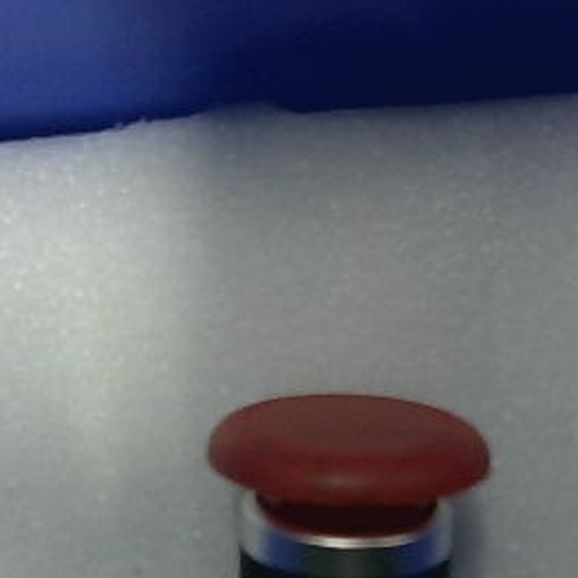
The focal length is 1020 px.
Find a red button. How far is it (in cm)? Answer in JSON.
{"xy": [327, 451], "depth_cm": 13.3}
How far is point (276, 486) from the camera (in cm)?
12.8
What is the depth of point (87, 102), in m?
0.155
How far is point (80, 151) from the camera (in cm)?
15.7
